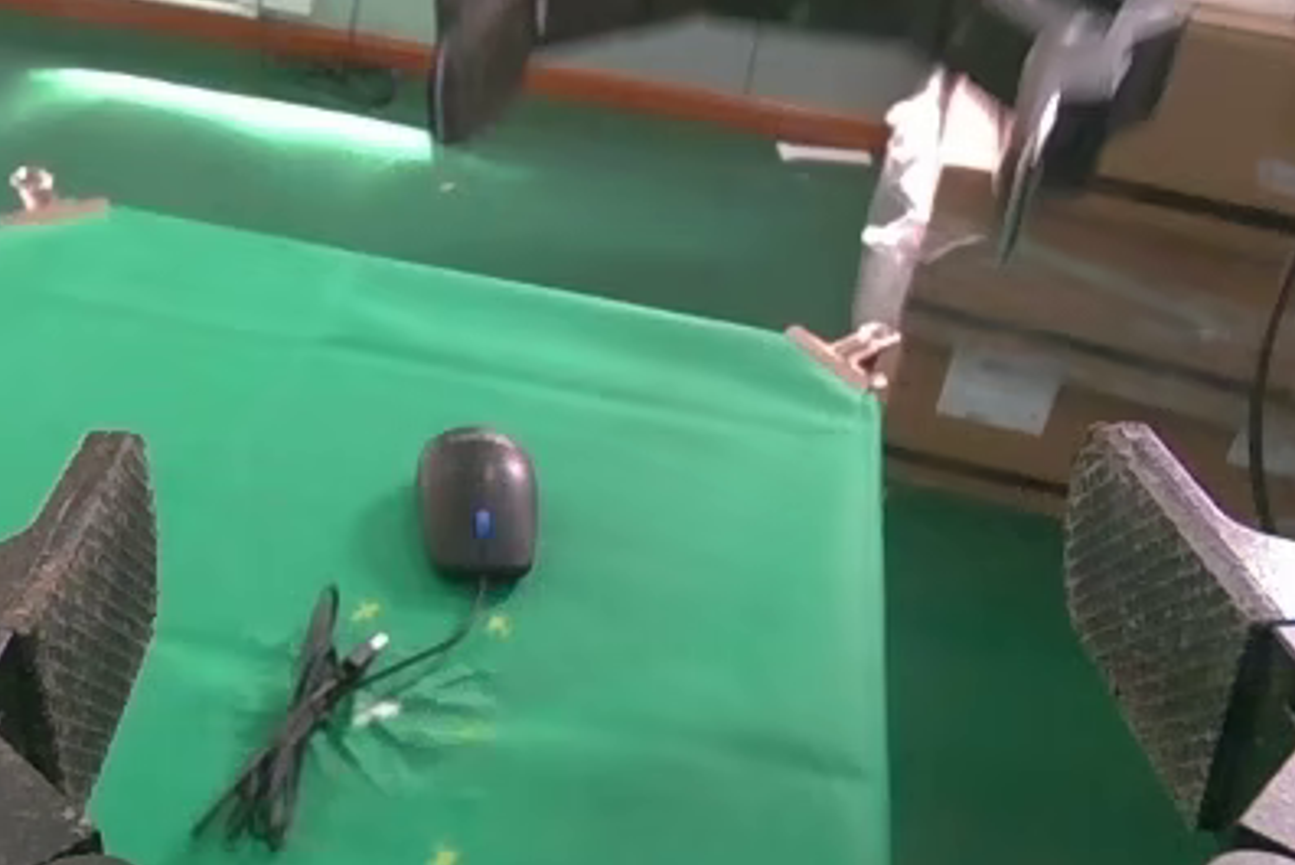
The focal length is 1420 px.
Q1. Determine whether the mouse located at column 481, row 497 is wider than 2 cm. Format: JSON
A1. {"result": true}

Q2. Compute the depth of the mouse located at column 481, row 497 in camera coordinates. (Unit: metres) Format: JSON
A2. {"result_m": 0.547}

